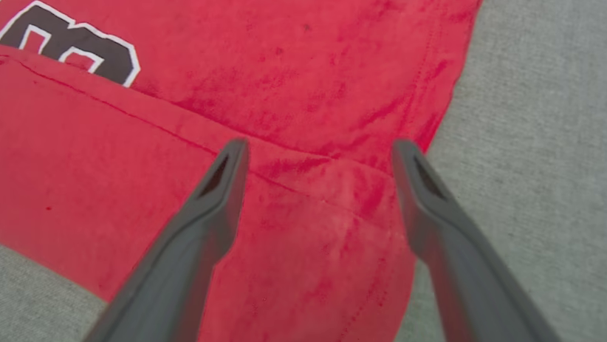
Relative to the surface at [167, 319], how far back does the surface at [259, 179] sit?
Compared with the surface at [167, 319], the surface at [259, 179] is farther from the lens by 8.7 centimetres.
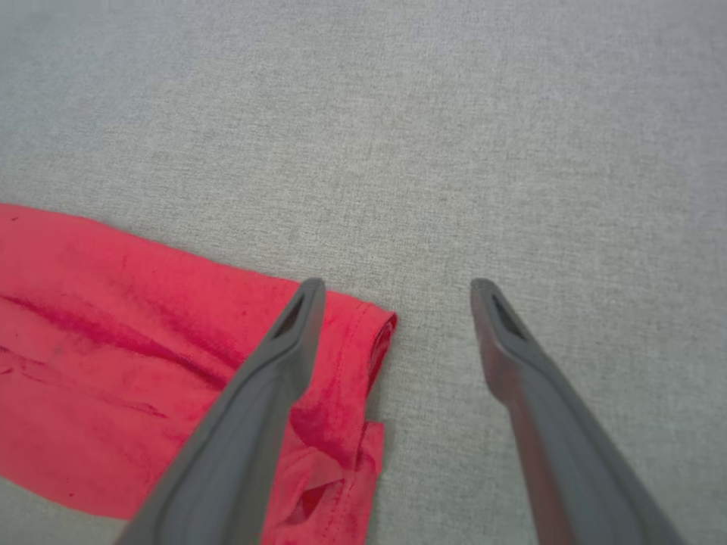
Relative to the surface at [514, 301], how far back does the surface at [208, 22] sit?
Compared with the surface at [514, 301], the surface at [208, 22] is farther from the lens by 12.3 centimetres.
